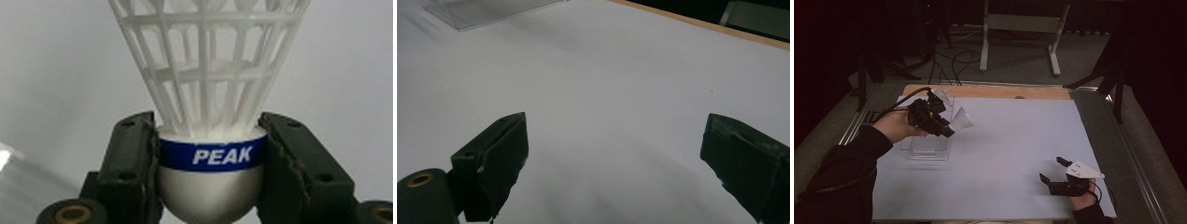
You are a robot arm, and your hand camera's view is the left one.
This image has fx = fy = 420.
Estimate the distance from the camera to point (101, 101). (Unit: mm)

Roughly 316 mm

Give me the range from the camera to point (367, 111). (Unit: mm)

Roughly 339 mm

Can you estimate how far point (58, 159) is from point (106, 126) (mm)?

Roughly 43 mm

From this vantage point, how far off is point (58, 159) (mm)?

Roughly 303 mm

Along the viewing direction, how far away is point (392, 151) (mm)?

Roughly 334 mm

I need the actual distance from point (392, 151) to point (367, 111), not the on-screen one. (Unit: mm)

Roughly 36 mm

Please tell me the depth of point (106, 126) as seen from the camera. (Unit: mm)

Roughly 313 mm

